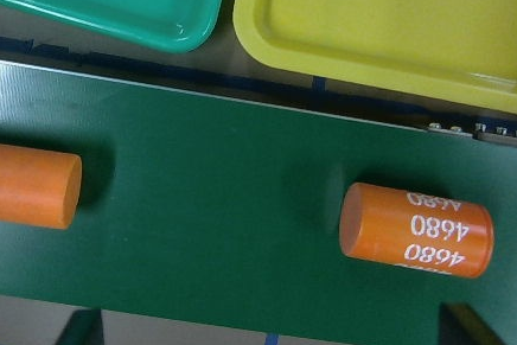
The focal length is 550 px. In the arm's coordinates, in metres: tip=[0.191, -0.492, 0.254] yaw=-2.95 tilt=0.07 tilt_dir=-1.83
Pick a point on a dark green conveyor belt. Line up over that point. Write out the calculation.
Dark green conveyor belt: pixel (209, 211)
Spot straight below the gripper: (237, 193)
Offset right in the picture ≈ -0.018 m
Offset up in the picture ≈ -0.011 m
Picture right, in the arm's axes = (cos(yaw), sin(yaw)) = (cos(-2.95), sin(-2.95)) = (-0.982, -0.190)
Picture up, in the arm's axes = (-sin(yaw), cos(yaw)) = (0.190, -0.982)
Move = offset right * picture right + offset up * picture up = -0.018 * (-0.982, -0.190) + (-0.011) * (0.190, -0.982) = (0.016, 0.014) m
Target = tip + move = (0.191, -0.492) + (0.016, 0.014) = (0.207, -0.478) m
Distance to move = sqrt(0.016^2 + 0.014^2) = 0.021 m
Lined up before moving (within 0.02 m)? 0.021 >= 0.02, so no
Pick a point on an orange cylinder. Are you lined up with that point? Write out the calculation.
Orange cylinder: pixel (396, 227)
Spot straight below the gripper: (237, 193)
Offset right in the picture ≈ 0.090 m
Offset up in the picture ≈ -0.014 m
Picture right, in the arm's axes = (cos(yaw), sin(yaw)) = (cos(-2.95), sin(-2.95)) = (-0.982, -0.190)
Picture up, in the arm's axes = (-sin(yaw), cos(yaw)) = (0.190, -0.982)
Move = offset right * picture right + offset up * picture up = 0.090 * (-0.982, -0.190) + (-0.014) * (0.190, -0.982) = (-0.091, -0.003) m
Target = tip + move = (0.191, -0.492) + (-0.091, -0.003) = (0.100, -0.495) m
Distance to move = sqrt((-0.091)^2 + (-0.003)^2) = 0.091 m
Lined up (within 0.02 m)? 0.091 >= 0.02, so no
